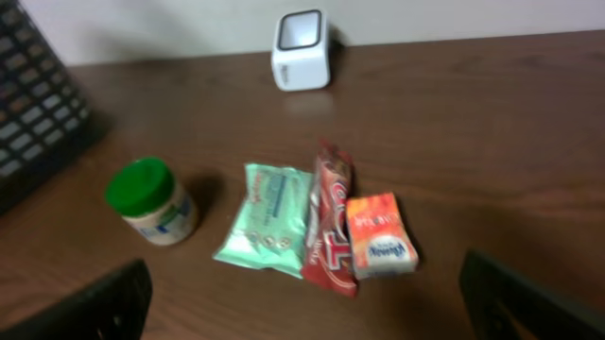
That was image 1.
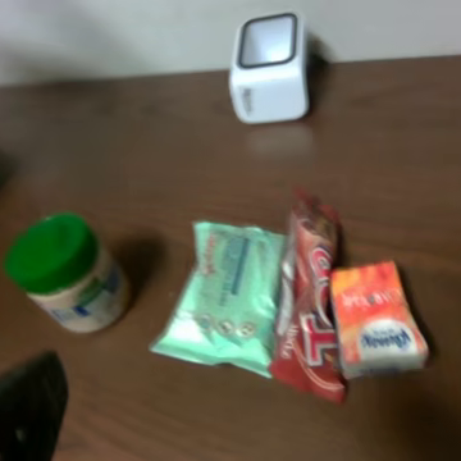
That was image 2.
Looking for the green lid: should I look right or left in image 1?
left
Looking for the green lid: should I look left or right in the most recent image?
left
